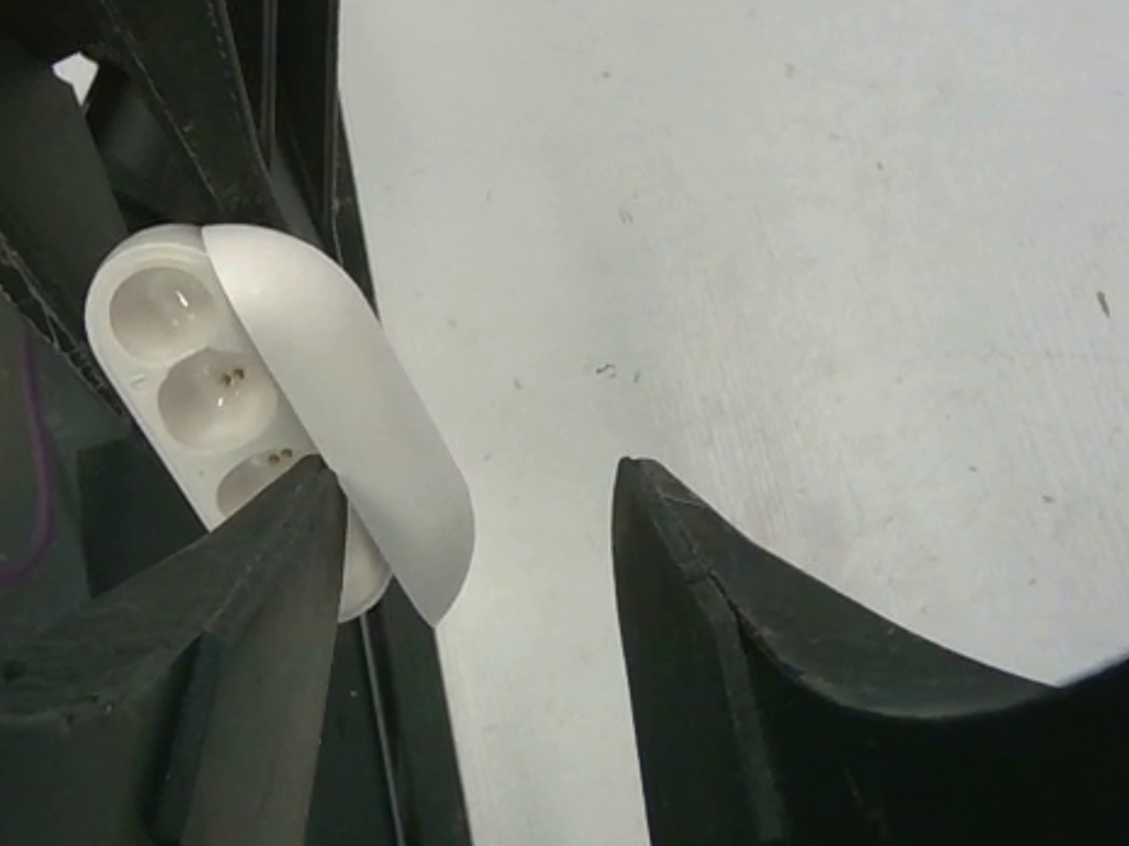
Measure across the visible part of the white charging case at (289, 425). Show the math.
Physical size: about 3.7 cm
Edge pixels: (185, 495), (396, 355)
Size in pixels = sqrt((396 - 185)^2 + (495 - 355)^2) = 253 px
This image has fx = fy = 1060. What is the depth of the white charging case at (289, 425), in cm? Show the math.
Distance = focal length * physical size / size in pixels = 1060 * 3.7 / 253 = 15.5 cm
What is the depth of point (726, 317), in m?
0.527
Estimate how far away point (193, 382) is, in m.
0.150
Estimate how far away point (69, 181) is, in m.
0.170
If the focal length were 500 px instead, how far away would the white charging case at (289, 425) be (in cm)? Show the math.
Distance = focal length * physical size / size in pixels = 500 * 3.7 / 253 = 7.3 cm
